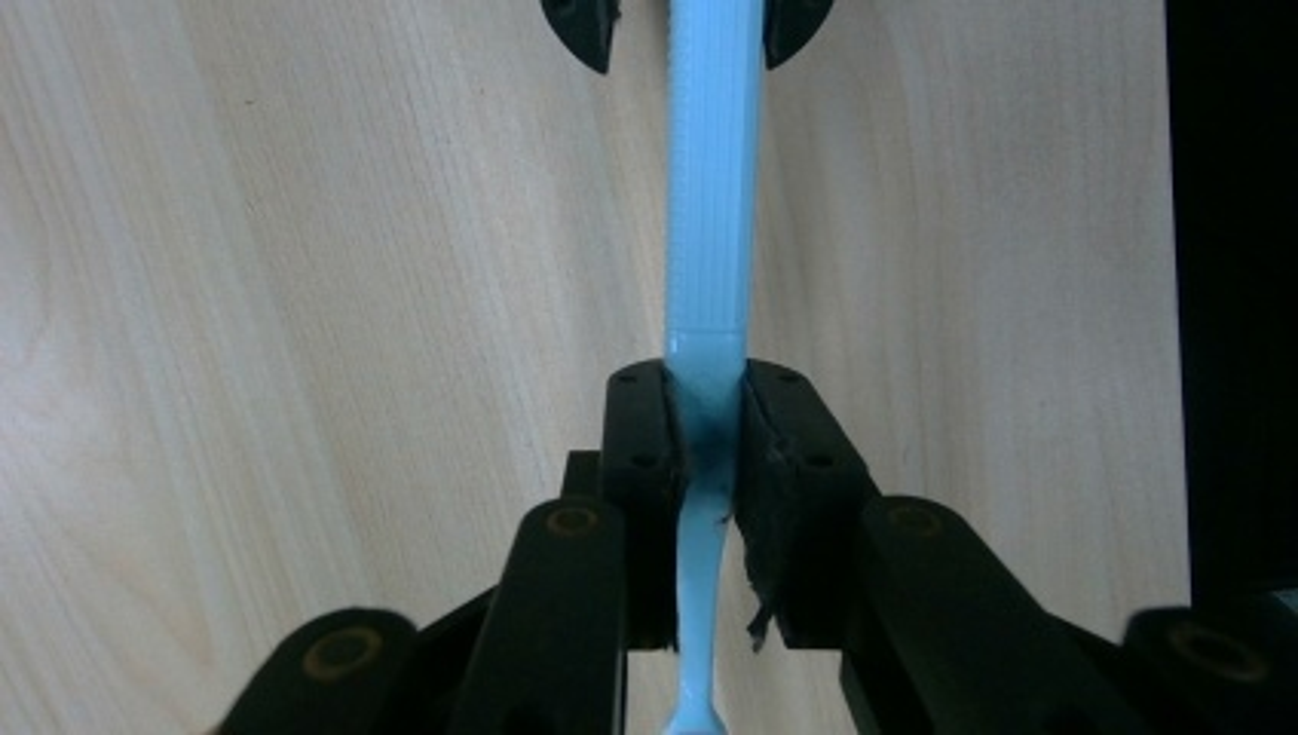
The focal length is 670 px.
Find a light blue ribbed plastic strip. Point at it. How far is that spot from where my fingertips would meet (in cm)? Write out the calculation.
Where the fingertips would meet: at (705, 411), depth ≈ 11.4 cm
Light blue ribbed plastic strip: at (711, 249), depth ≈ 8.5 cm
Forward = object depth - fingertip depth = 8.5 - 11.4 = -2.9 cm
Right of the fingertips ≈ -0.2 cm
Down from the fingertips ≈ -2.3 cm
Total distance = sqrt(forward^2 + right^2 + down^2) = sqrt((-2.9)^2 + (-0.2)^2 + (-2.3)^2) = 3.7 cm
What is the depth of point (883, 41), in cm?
13.0
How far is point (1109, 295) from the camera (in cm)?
13.9
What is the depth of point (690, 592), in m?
0.101
